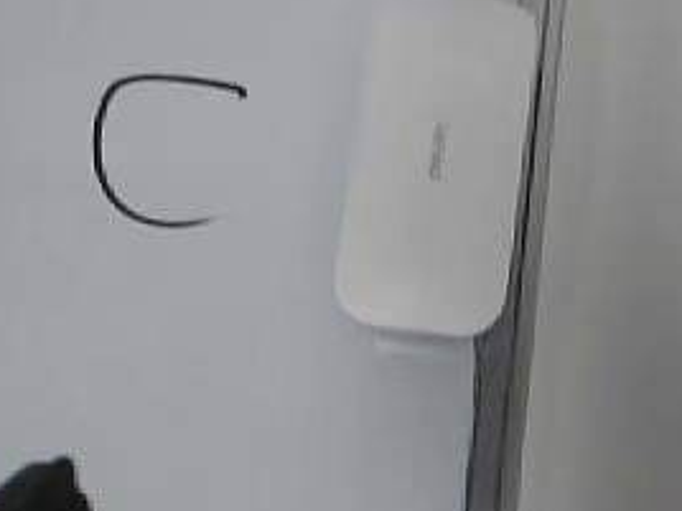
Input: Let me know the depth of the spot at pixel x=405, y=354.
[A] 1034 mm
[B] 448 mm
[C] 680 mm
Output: [B]
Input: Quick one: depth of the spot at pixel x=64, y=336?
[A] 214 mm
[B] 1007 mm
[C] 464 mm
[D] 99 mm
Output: [C]
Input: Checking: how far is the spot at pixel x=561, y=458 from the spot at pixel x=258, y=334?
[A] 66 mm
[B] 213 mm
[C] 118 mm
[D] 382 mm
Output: [C]
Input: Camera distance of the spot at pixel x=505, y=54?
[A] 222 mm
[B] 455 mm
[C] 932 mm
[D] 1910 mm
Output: [B]
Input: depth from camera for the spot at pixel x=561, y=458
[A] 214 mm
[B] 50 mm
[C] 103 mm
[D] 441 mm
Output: [D]
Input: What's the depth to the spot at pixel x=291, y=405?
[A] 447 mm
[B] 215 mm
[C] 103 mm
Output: [A]
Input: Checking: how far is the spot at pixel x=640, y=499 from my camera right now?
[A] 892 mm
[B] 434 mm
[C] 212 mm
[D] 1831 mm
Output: [B]
